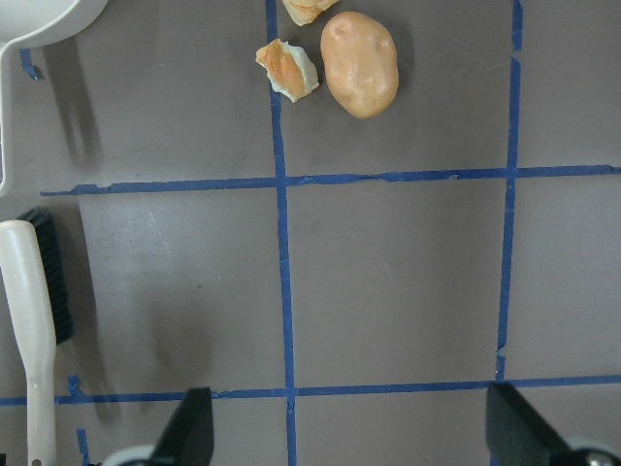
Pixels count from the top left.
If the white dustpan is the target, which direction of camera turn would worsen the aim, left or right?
right
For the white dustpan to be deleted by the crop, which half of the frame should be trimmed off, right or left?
left
